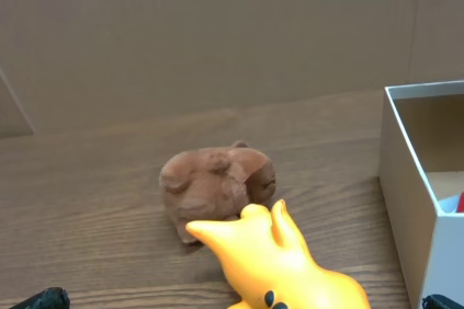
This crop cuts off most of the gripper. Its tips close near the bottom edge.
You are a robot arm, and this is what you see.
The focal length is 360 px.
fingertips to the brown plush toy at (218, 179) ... 23.6 centimetres
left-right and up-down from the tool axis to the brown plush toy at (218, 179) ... 2.7 centimetres to the left / 7.0 centimetres down
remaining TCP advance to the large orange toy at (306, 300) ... 8.3 centimetres
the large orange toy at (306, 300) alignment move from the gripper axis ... 3.4 centimetres to the right / 7.9 centimetres down
